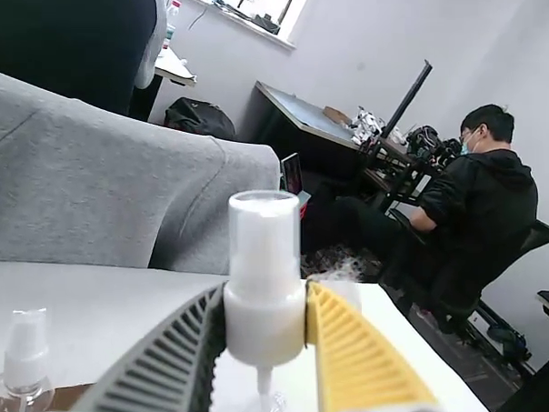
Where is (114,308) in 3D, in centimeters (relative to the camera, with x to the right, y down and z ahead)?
(-18.2, 11.7, 47.1)

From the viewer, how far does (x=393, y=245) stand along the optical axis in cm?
155.1

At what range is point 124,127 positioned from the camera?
1.443ft

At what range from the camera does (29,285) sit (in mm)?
456

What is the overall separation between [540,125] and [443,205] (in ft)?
4.13

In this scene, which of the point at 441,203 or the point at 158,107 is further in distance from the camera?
the point at 158,107

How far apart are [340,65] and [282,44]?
0.42 m

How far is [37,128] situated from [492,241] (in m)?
1.41

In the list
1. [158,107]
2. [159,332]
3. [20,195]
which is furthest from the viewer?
[158,107]

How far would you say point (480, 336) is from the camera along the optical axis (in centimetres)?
203.9

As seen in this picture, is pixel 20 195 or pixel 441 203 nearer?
pixel 20 195

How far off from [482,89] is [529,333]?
143.8 centimetres

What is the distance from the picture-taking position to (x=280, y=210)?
4.05 inches

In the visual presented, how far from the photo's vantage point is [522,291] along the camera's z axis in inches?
83.37

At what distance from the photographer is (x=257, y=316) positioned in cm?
11.1

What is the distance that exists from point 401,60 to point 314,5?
0.70 metres

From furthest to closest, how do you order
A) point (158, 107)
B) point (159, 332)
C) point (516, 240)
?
point (158, 107), point (516, 240), point (159, 332)

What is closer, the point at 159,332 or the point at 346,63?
the point at 159,332

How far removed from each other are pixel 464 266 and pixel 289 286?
151.5cm

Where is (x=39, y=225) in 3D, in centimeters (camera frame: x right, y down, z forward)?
(-26.5, 2.2, 46.5)

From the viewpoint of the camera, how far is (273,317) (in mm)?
111

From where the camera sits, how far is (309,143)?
2202 millimetres

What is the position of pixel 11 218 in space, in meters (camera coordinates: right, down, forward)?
(-0.286, 0.014, 0.450)
